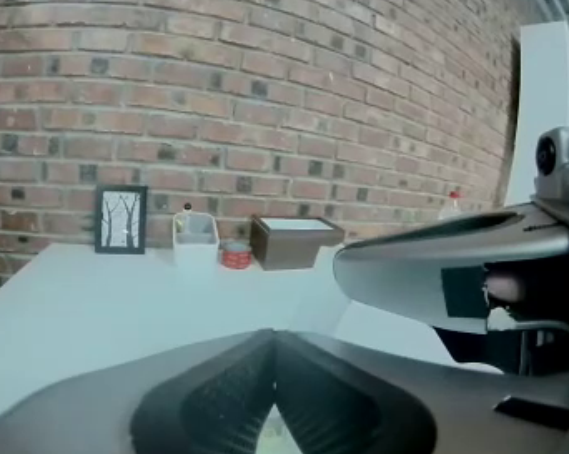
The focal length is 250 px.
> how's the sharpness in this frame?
a bit soft and blurry
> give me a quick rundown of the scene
A white tabletop sits against a brick wall, with a dark picture frame, a white container, a small red round item and a brown box lined up along the back. A grey gripper fills the bottom of the view, and another grey device with a camera-like part comes in from the right.
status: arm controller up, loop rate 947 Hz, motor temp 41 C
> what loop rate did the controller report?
The controller reported a loop rate of 947 Hz.
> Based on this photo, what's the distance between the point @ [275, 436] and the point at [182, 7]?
28.4 inches.
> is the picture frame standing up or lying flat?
standing up
